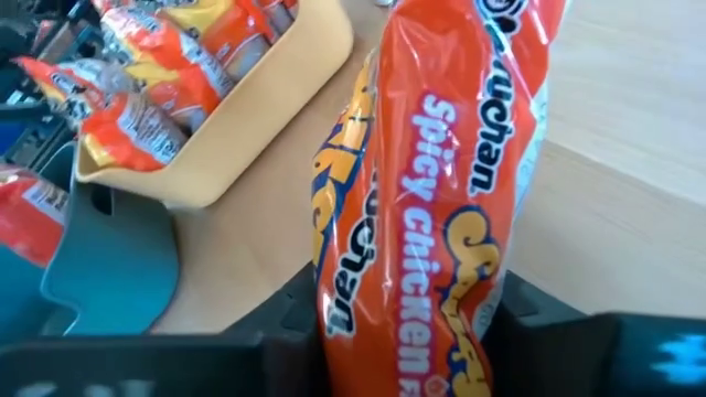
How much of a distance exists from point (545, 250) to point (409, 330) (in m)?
0.094

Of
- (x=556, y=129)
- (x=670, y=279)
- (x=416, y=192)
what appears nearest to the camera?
(x=416, y=192)

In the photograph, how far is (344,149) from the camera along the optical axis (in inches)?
2.85

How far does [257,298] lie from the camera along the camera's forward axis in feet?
0.653

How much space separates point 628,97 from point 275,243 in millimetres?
178

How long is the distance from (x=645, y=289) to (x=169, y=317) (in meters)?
0.252

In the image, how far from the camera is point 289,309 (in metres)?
0.065

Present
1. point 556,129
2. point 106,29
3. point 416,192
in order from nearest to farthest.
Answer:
1. point 416,192
2. point 556,129
3. point 106,29

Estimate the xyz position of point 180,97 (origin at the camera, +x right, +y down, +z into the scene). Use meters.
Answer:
(-0.101, -0.060, 0.212)

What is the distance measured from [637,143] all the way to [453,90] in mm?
108

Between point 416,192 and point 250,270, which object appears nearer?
point 416,192

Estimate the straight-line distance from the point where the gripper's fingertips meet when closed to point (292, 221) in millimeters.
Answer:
109

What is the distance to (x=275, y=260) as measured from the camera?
0.669ft

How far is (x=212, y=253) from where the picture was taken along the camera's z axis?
0.784ft

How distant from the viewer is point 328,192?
7.2 cm

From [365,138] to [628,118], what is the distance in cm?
11.9

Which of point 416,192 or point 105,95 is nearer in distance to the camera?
point 416,192

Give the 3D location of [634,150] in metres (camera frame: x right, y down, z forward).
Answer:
(0.100, -0.017, 0.126)

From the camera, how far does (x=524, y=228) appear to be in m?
0.136

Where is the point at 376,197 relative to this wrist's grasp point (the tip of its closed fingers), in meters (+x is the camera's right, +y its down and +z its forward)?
(-0.006, -0.019, -0.047)

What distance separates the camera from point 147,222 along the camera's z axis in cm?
24.4

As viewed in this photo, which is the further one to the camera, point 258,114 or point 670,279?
point 258,114

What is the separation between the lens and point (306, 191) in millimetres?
214

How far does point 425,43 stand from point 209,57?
0.605ft

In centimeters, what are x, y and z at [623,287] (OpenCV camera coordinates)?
(8.6, 2.8, 11.2)

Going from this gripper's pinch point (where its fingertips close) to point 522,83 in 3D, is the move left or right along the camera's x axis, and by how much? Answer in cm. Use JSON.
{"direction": "right", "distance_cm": 1.8}

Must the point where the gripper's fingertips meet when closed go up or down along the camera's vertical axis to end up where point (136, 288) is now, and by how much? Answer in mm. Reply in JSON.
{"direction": "down", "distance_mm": 39}
